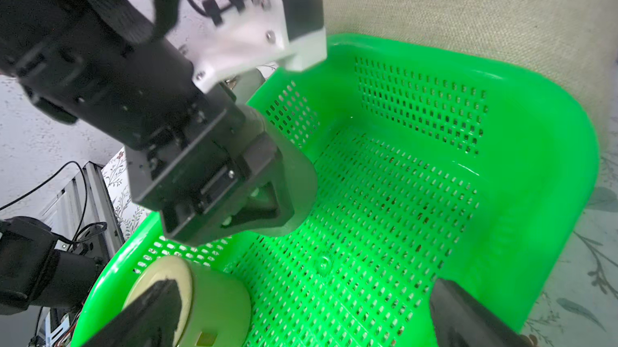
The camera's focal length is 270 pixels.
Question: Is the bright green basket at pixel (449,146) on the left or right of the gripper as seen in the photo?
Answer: Should be right.

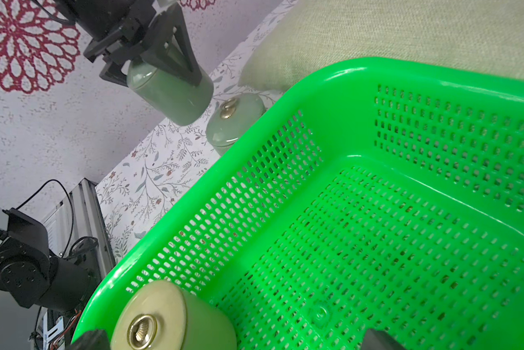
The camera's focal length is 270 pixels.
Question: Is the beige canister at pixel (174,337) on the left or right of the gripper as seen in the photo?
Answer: Should be left.

